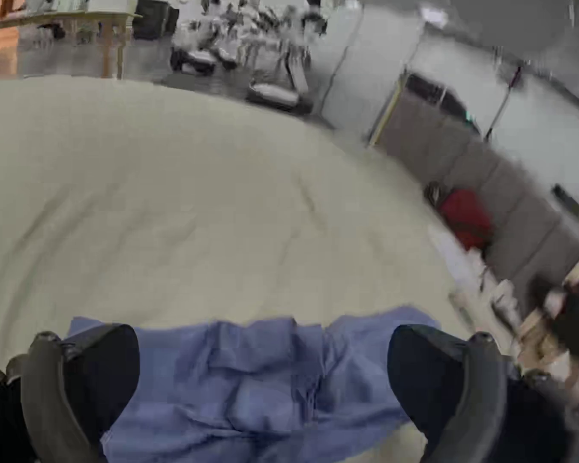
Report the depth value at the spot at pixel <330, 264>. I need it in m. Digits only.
0.384

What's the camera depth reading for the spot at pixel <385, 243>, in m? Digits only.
0.514

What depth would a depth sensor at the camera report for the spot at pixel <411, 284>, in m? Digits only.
0.445

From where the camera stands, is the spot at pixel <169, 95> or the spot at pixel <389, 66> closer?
spot at pixel <169, 95>

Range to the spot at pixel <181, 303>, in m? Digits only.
0.232

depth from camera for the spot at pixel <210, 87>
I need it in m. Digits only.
2.633

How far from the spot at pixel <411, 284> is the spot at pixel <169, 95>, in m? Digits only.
0.900

